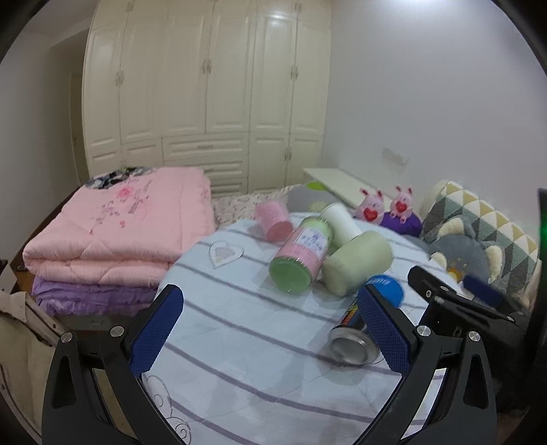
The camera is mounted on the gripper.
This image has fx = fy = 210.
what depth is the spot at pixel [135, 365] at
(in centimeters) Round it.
5
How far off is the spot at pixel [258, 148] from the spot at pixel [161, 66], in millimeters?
1203
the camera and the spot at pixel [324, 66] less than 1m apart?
No.
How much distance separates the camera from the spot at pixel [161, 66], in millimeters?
1212
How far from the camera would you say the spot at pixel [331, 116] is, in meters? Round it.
1.82
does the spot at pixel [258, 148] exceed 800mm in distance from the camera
Yes.
